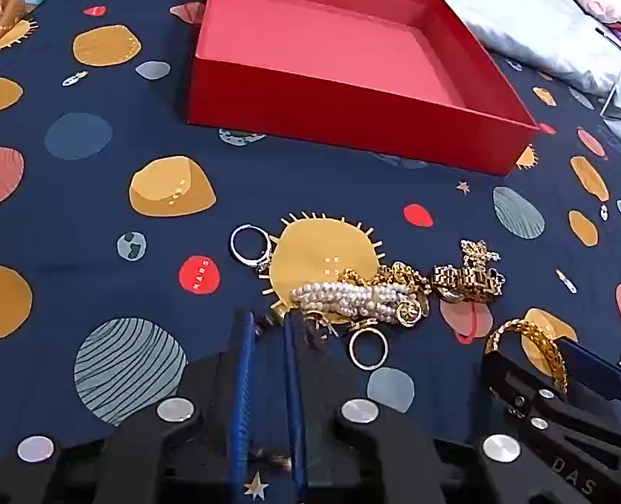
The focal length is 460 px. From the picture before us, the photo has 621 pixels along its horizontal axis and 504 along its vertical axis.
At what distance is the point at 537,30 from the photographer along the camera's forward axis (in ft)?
1.783

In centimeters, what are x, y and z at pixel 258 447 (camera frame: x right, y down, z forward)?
(-1.9, 7.9, 17.1)

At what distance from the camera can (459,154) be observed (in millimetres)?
303

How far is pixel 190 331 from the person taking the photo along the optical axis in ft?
0.627

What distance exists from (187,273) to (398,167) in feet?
0.519

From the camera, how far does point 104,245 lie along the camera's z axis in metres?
0.200

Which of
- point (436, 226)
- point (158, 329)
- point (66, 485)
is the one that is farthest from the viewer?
point (436, 226)

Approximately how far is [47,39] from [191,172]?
0.186m

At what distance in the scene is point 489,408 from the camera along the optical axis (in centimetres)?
21.2

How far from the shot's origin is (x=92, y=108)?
25.2cm

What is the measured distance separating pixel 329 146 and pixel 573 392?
0.217 m

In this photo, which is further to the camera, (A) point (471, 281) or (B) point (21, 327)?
(A) point (471, 281)

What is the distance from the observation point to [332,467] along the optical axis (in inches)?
2.90

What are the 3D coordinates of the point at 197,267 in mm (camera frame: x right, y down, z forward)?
(-53, 8, 210)

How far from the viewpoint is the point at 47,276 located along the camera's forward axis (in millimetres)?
181

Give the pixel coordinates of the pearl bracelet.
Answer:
(353, 300)

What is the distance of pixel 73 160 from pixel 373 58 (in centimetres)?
27.6

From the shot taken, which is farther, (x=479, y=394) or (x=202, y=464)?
(x=479, y=394)
